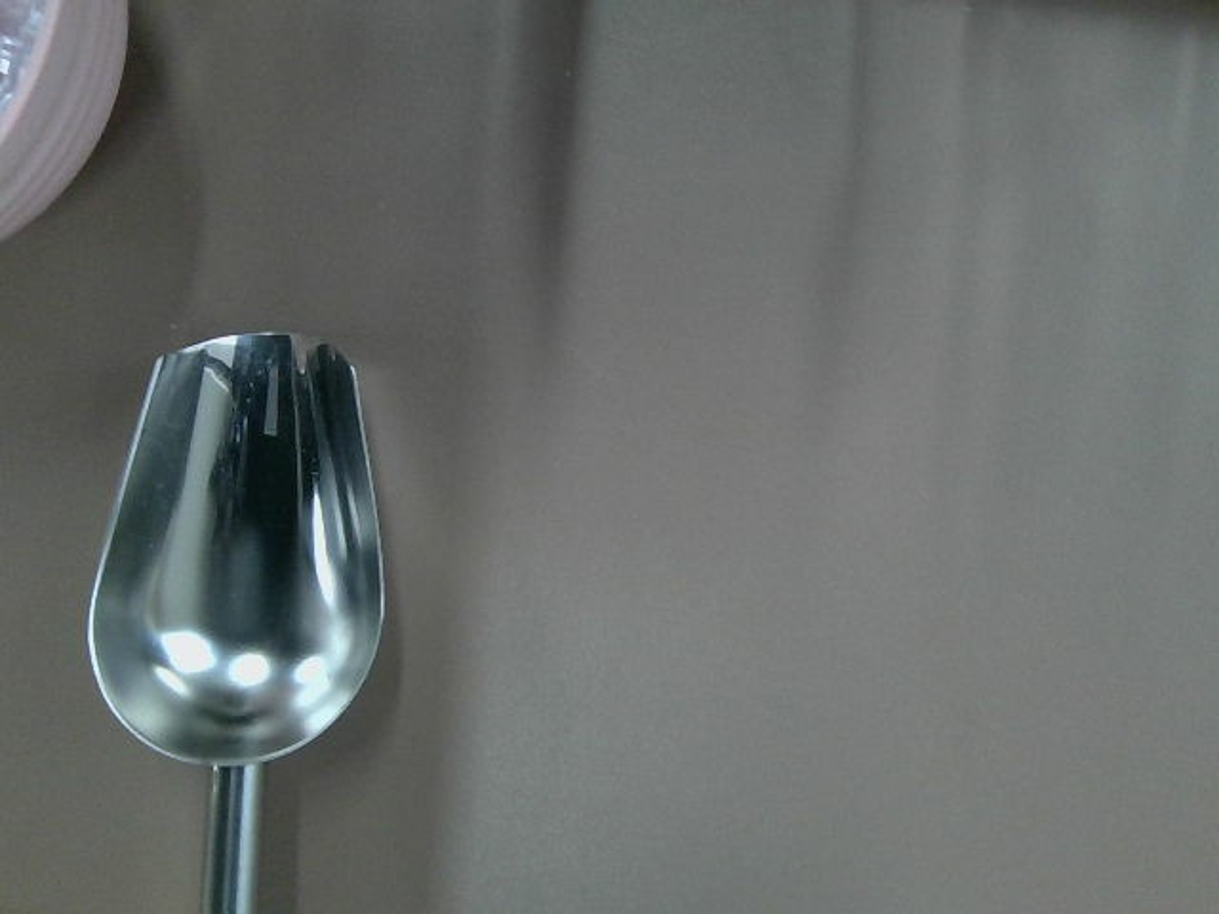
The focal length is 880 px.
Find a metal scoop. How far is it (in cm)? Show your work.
Pixel: (235, 614)
Endpoints: (95, 584), (372, 655)
Size in pixels = √((372 - 95)² + (655 - 584)²) = 286 px
True size ≈ 9.6 cm
Depth = focal length × true size / size in pixels = 880 × 9.6 / 286 = 29.5 cm
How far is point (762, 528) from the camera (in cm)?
33.7
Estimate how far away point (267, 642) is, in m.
0.304
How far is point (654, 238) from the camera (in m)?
0.329
